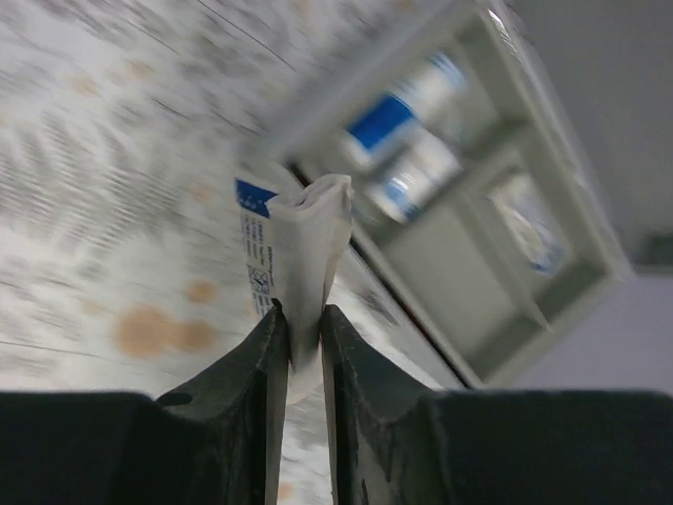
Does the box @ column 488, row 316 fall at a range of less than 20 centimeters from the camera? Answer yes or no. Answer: No
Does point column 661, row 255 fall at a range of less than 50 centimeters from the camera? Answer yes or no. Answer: Yes
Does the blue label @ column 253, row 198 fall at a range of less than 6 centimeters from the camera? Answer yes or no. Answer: No
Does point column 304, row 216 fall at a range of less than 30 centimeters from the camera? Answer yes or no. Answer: Yes
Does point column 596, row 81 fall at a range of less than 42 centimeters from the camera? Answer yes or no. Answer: Yes
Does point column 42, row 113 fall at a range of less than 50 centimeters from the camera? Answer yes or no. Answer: Yes
